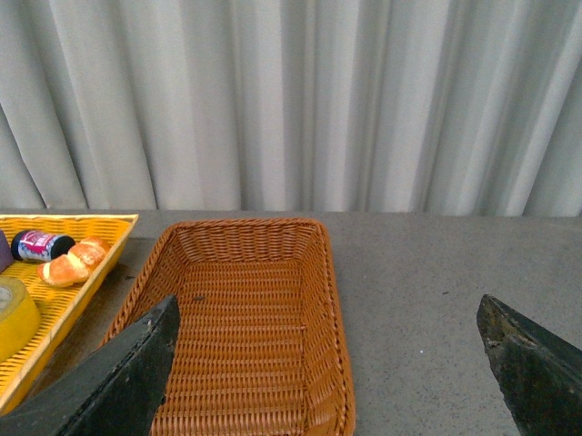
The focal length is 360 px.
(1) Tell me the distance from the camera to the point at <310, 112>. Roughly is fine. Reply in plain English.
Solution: The estimated depth of the point at <310, 112> from the camera is 671 mm.
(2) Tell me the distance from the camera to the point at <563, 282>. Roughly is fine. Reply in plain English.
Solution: The estimated depth of the point at <563, 282> from the camera is 538 mm.
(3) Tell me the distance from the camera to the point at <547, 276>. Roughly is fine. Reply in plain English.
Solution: The estimated depth of the point at <547, 276> from the camera is 549 mm.
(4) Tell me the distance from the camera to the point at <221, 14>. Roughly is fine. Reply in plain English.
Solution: The estimated depth of the point at <221, 14> from the camera is 566 mm.
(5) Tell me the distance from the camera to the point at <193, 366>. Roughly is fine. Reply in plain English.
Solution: The estimated depth of the point at <193, 366> from the camera is 393 mm.
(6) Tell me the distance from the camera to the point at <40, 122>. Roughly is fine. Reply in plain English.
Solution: The estimated depth of the point at <40, 122> from the camera is 631 mm.
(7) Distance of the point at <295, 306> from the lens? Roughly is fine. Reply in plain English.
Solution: Seen from the camera, the point at <295, 306> lies at a depth of 474 mm.
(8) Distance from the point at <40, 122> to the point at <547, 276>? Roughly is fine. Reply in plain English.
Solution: The distance from the point at <547, 276> to the point at <40, 122> is 877 mm.
